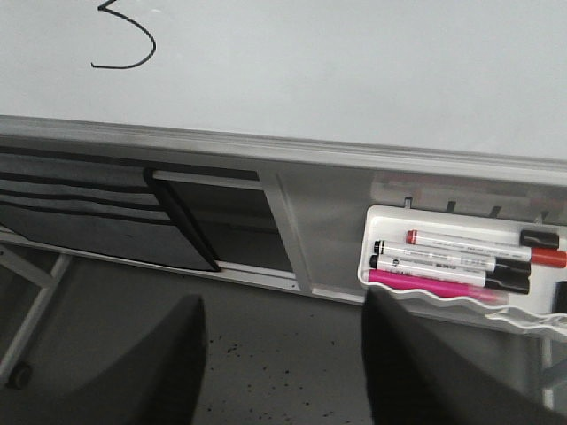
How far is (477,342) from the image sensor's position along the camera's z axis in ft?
3.299

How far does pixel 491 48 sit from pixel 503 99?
0.111ft

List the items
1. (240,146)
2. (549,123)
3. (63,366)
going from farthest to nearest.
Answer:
(63,366)
(240,146)
(549,123)

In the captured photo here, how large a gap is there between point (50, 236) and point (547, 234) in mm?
726

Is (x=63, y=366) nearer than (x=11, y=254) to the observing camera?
No

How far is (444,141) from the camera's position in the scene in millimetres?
303

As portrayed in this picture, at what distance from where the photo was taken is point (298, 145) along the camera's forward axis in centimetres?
33.5

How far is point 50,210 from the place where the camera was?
2.060ft

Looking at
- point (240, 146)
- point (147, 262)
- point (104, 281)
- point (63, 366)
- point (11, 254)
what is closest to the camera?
point (240, 146)

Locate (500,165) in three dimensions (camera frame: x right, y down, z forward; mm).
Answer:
(147, -26, 300)

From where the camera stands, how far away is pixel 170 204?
54.0cm

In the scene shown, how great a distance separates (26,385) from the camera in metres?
1.103

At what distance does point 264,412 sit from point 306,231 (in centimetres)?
64.4

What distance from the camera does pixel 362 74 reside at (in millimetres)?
297

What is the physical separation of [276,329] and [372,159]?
0.848 meters

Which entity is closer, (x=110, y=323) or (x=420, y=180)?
(x=420, y=180)

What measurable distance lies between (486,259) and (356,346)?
68.9 centimetres

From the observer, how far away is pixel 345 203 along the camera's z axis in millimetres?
455

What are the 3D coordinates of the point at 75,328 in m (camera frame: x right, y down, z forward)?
(-0.562, 0.333, 1.164)

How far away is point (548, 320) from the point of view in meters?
0.387

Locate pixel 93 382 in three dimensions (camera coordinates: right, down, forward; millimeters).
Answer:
(-33, 30, 74)

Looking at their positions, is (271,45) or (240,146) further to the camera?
(240,146)

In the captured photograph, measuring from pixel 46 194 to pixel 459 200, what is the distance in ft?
1.686
